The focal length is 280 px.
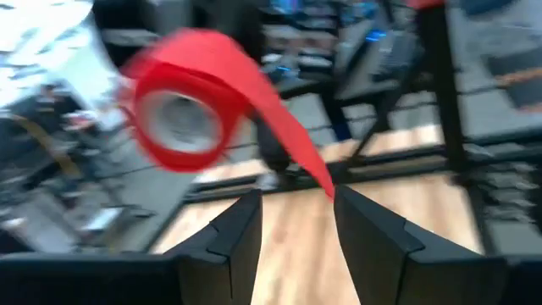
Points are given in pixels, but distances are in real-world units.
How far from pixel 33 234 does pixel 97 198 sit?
0.734 meters

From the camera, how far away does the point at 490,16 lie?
2.427m

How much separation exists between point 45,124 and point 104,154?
1713 millimetres

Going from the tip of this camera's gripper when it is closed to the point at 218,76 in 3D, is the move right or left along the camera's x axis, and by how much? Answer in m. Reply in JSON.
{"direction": "left", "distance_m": 0.031}

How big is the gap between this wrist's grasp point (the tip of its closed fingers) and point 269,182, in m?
0.617

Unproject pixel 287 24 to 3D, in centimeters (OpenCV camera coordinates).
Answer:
(1.0, -9.3, 19.4)

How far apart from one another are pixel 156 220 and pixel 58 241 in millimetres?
1142

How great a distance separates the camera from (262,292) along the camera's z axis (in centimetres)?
47.9

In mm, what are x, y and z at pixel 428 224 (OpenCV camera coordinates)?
(257, 115, 448)

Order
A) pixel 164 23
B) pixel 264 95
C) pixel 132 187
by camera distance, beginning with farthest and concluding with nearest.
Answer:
1. pixel 132 187
2. pixel 164 23
3. pixel 264 95

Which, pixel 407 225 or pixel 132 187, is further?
pixel 132 187

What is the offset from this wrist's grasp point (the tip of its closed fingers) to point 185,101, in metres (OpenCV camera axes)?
(-0.048, -0.043, 0.009)

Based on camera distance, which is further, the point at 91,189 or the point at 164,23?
the point at 91,189

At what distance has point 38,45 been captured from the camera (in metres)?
3.714

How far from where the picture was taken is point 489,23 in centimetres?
256.9

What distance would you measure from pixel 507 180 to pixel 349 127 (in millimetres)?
518

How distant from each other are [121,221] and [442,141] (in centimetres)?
316.9

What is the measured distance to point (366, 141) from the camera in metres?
0.537

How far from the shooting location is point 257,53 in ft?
0.610

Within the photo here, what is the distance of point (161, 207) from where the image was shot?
293.7 cm

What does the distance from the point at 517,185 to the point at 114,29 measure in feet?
2.145

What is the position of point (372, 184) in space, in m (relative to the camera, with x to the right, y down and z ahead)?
(0.212, 0.062, 0.586)

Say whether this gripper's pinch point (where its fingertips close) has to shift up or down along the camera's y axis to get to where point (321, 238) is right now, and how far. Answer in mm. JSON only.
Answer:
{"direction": "down", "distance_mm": 140}

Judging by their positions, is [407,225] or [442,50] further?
[442,50]

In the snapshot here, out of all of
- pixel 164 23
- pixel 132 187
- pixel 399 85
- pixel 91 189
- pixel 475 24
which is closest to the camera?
pixel 164 23

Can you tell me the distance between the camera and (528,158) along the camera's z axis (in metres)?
0.456

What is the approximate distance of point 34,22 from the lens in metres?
3.658
